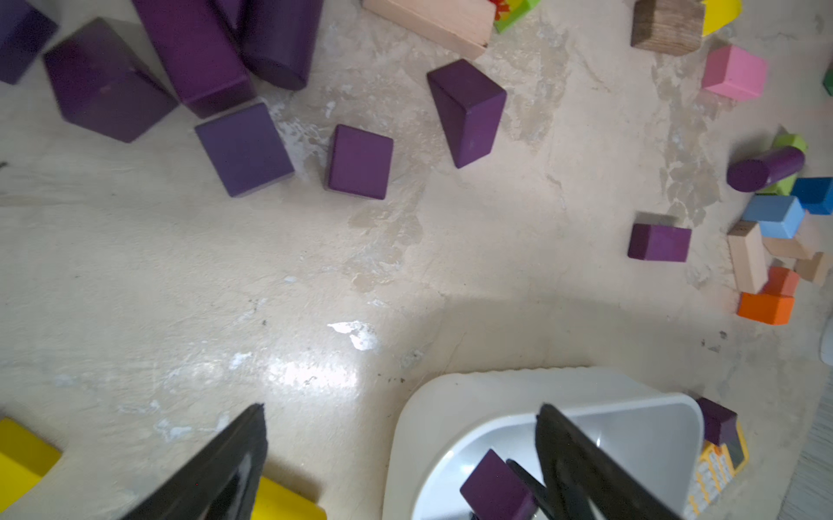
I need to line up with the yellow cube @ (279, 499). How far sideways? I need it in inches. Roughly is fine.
left 3

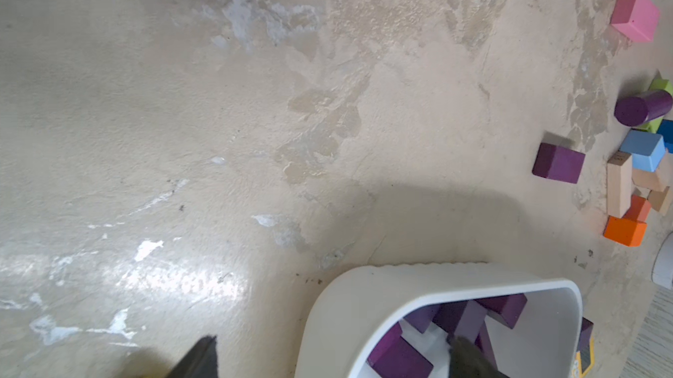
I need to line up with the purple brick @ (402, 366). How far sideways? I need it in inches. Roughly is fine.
right 2

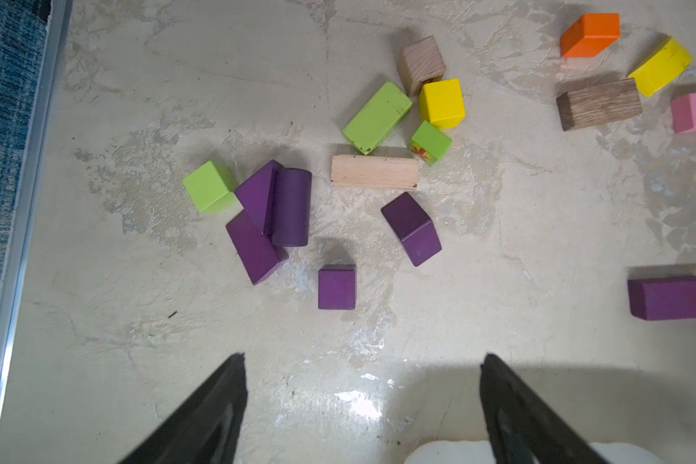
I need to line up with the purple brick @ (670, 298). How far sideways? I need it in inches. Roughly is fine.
right 10

